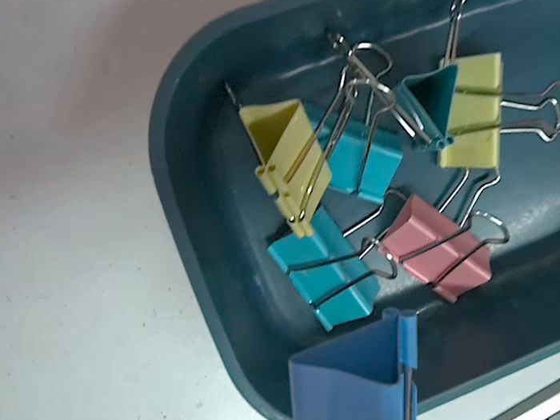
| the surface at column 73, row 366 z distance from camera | 0.29 metres |
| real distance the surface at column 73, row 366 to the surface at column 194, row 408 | 0.06 metres |
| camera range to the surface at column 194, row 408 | 0.29 metres |
